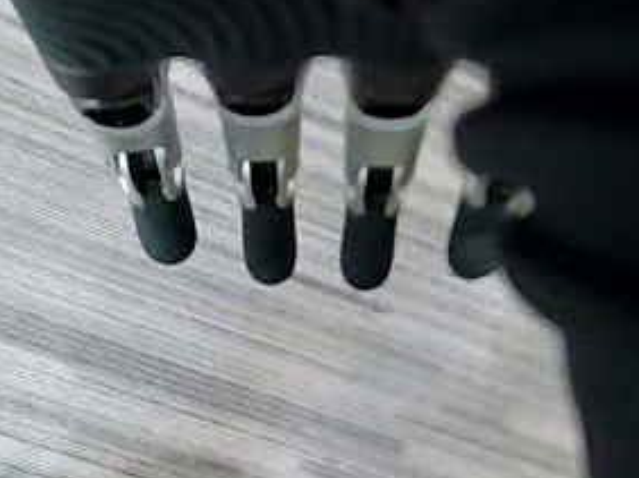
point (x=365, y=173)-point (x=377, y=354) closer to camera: point (x=365, y=173)
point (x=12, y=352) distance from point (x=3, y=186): 5.1 inches
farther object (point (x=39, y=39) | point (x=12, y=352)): point (x=12, y=352)
